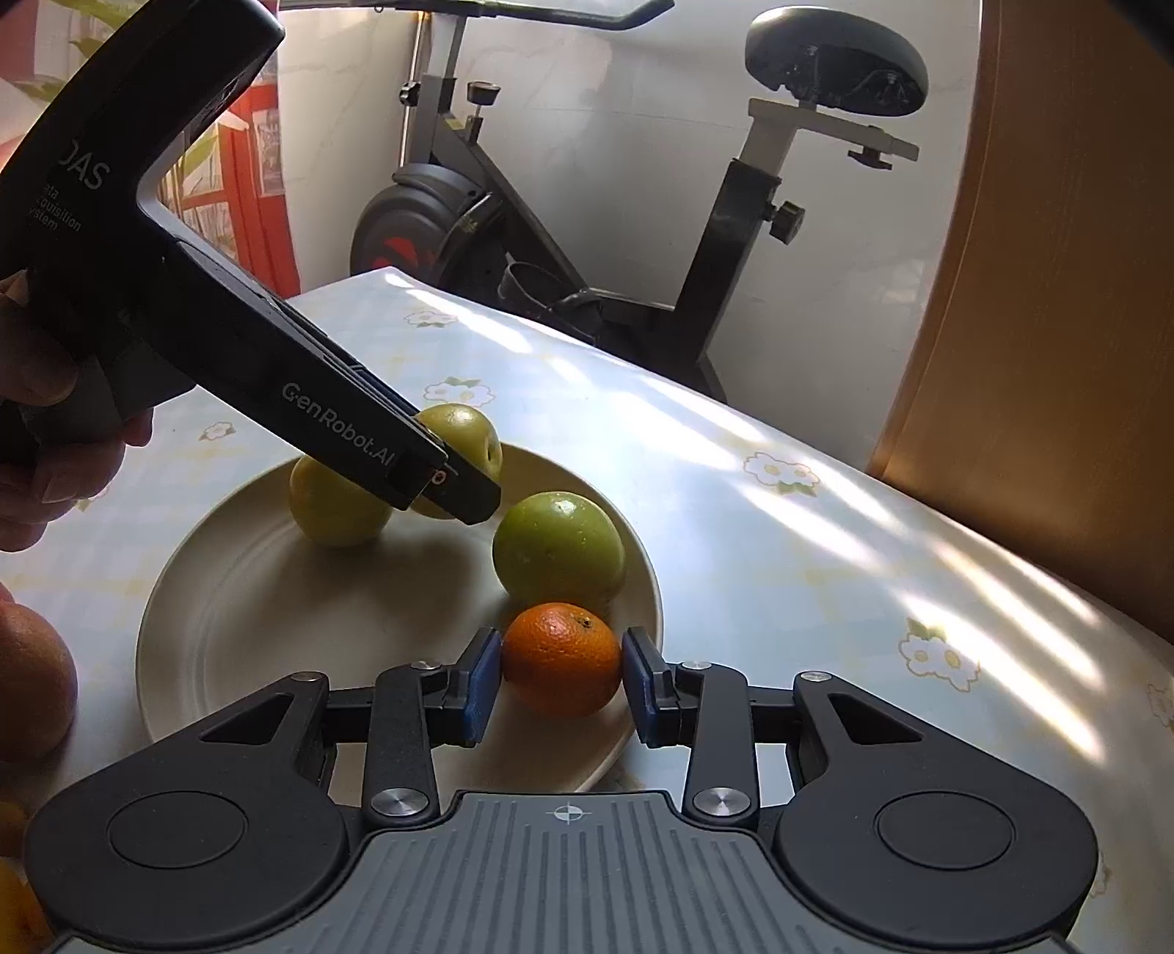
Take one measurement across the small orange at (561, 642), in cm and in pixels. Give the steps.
Actual span: about 3.0 cm
Opposite edges: (561, 602), (561, 716)
Span in pixels = 716 - 602 = 114 px
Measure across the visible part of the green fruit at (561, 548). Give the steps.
Actual span: about 4.7 cm
Opposite edges: (492, 548), (624, 549)
Span in pixels = sqrt((624 - 492)^2 + (549 - 548)^2) = 132 px
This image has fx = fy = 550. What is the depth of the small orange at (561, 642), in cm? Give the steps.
Depth = focal length * actual span / span in pixels = 550 * 3.0 / 114 = 14.5 cm
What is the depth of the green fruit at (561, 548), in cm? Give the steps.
Depth = focal length * actual span / span in pixels = 550 * 4.7 / 132 = 19.6 cm
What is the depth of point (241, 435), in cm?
30.4
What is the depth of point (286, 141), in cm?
85.8
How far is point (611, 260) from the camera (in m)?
1.039
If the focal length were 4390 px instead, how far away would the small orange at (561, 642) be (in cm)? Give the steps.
Depth = focal length * actual span / span in pixels = 4390 * 3.0 / 114 = 115.5 cm
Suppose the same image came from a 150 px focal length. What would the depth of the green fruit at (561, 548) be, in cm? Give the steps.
Depth = focal length * actual span / span in pixels = 150 * 4.7 / 132 = 5.3 cm
